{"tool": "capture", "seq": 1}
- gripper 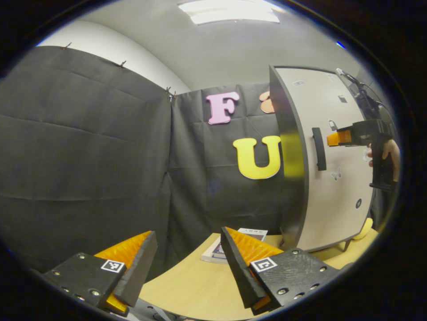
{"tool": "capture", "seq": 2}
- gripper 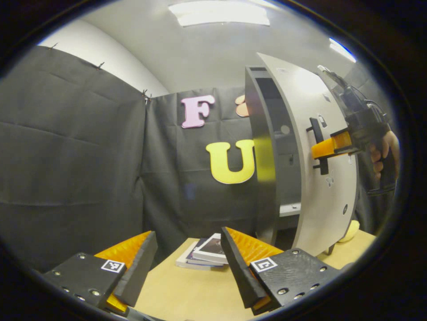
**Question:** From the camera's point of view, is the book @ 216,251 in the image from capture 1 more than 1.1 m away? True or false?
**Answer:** False.

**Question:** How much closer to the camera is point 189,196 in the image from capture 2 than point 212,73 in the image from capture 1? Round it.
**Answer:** 1.32 m.

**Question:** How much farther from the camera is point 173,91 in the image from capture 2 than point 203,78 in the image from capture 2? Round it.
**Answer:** Approximately 0.36 m.

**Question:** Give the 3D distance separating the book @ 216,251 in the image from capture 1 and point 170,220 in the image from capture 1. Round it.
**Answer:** Approximately 0.63 m.

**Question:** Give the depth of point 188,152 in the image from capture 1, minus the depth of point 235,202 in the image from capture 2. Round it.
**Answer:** 0.18 m.

